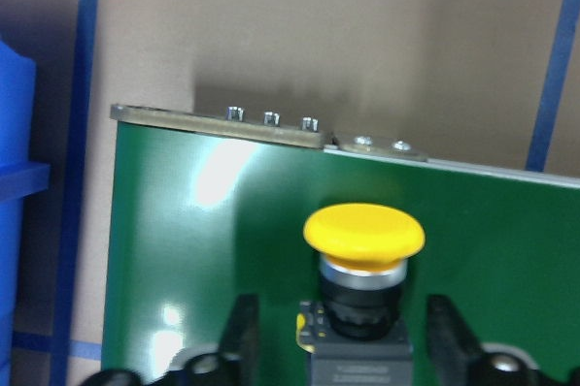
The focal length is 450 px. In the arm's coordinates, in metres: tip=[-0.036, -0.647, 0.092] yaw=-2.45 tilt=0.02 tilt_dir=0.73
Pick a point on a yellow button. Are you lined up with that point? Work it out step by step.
Yellow button: at (361, 236)
Spot straight below the gripper: (347, 307)
Gap right in the image ≈ 0.005 m
Gap up in the image ≈ 0.027 m
Image right, in the arm's axes = (cos(yaw), sin(yaw)) = (cos(-2.45), sin(-2.45)) = (-0.770, -0.638)
Image up, in the arm's axes = (-sin(yaw), cos(yaw)) = (0.638, -0.770)
Move = gap right × image right + gap up × image up = 0.005 × (-0.770, -0.638) + 0.027 × (0.638, -0.770) = (0.013, -0.024) m
Target = tip + move = (-0.036, -0.647) + (0.013, -0.024) = (-0.023, -0.671) m
Distance to move = √(0.013² + (-0.024)²) = 0.027 m
Lined up (within 0.02 m)? 0.027 ≥ 0.02, so no
